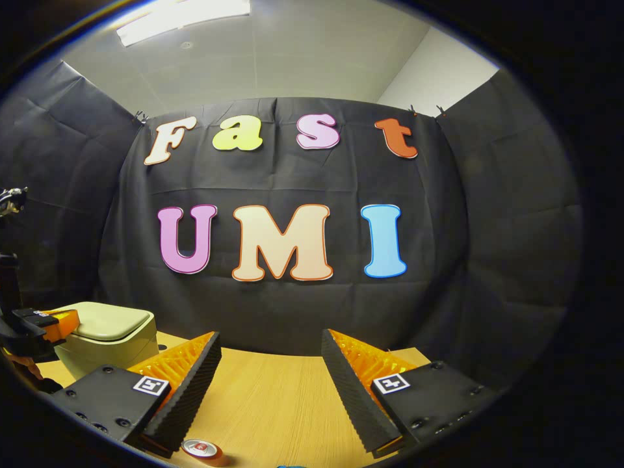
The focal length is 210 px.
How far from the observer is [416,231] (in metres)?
0.748

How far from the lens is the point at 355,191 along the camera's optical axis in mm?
777

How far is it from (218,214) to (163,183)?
1.120ft

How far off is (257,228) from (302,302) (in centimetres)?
32.8

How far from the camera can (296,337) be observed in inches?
26.30

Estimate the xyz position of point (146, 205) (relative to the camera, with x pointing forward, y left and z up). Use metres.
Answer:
(0.717, 0.700, 0.165)

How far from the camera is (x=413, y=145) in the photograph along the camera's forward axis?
0.852 meters

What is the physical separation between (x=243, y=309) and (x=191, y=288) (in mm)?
224

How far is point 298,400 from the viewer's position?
38.6 cm

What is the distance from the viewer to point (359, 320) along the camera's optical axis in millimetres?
681

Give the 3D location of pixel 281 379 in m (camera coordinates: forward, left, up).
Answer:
(0.490, 0.067, -0.488)

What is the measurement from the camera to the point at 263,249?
2.336 ft

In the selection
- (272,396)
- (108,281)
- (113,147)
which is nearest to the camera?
(272,396)

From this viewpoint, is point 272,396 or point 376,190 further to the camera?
point 376,190

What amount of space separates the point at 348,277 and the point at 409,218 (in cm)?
34.5

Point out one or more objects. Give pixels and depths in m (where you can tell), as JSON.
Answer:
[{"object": "pop can", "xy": [200, 448]}, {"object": "table", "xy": [273, 402], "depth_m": 0.366}, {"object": "bin", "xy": [107, 334]}]

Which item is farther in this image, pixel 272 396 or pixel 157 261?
pixel 157 261

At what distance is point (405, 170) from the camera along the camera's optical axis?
2.660ft
